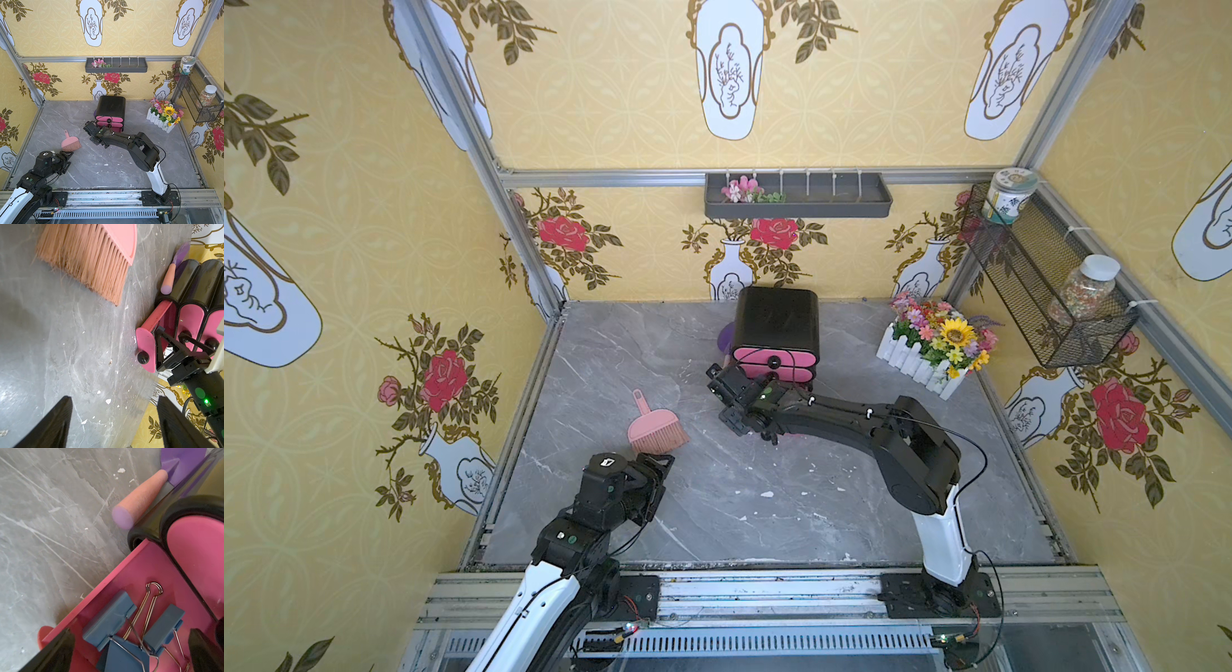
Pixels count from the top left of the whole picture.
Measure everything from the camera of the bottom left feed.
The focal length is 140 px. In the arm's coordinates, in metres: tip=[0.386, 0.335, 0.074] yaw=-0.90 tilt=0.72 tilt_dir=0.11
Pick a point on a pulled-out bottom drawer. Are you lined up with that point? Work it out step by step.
Pulled-out bottom drawer: pixel (102, 585)
Where the gripper would land if lowered vertically: (111, 618)
Gap right in the image ≈ -0.015 m
Gap up in the image ≈ 0.030 m
Image right, in the arm's axes = (cos(yaw), sin(yaw)) = (cos(-0.90), sin(-0.90)) = (0.622, -0.783)
Image up, in the arm's axes = (-sin(yaw), cos(yaw)) = (0.783, 0.622)
Move = gap right * image right + gap up * image up = -0.015 * (0.622, -0.783) + 0.030 * (0.783, 0.622) = (0.014, 0.030) m
Goal = tip + move = (0.386, 0.335) + (0.014, 0.030) = (0.400, 0.365) m
Length of the move = sqrt(0.014^2 + 0.030^2) = 0.033 m
Lined up (within 0.02 m)? 0.033 >= 0.02, so no
